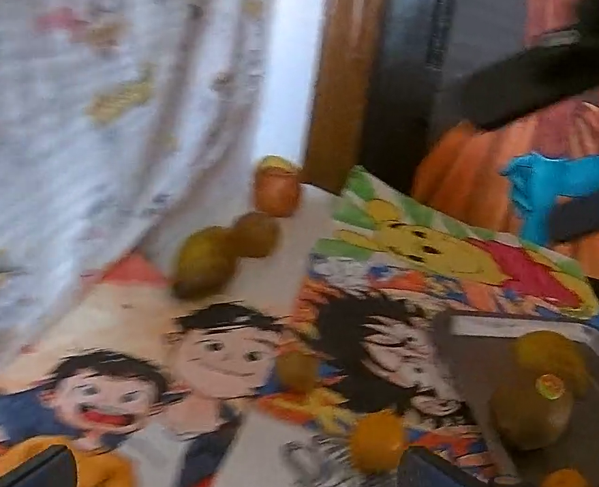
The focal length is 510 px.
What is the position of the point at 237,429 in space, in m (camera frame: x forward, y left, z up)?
(0.268, 0.034, -0.103)

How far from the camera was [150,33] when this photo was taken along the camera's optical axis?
29.2 cm

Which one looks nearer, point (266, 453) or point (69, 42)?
point (69, 42)

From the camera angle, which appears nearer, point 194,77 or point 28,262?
point 28,262

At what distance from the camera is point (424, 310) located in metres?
0.460

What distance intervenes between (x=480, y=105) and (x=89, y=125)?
0.205 meters

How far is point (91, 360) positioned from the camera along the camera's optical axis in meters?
0.295

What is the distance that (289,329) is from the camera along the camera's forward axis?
0.379 metres

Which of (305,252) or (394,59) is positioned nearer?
(305,252)

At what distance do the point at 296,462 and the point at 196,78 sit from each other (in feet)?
1.032

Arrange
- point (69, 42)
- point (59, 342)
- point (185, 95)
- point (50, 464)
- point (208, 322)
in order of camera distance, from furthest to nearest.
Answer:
point (185, 95) > point (208, 322) > point (59, 342) > point (69, 42) > point (50, 464)

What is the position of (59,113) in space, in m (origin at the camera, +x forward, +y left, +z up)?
(0.229, 0.117, 0.069)

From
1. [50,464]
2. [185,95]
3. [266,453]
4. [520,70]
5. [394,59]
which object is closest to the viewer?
[50,464]

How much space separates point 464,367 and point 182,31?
32.5 centimetres

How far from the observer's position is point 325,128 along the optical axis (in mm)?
693

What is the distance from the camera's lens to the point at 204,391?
0.296 metres

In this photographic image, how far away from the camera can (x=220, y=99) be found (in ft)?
1.457

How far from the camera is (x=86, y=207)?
0.911 ft

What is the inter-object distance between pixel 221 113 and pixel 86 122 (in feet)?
0.733

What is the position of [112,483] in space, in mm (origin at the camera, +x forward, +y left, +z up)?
(212, 89, -114)

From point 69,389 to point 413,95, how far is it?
2.546ft

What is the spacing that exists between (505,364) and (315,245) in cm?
24.6

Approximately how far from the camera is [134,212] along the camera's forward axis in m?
0.361
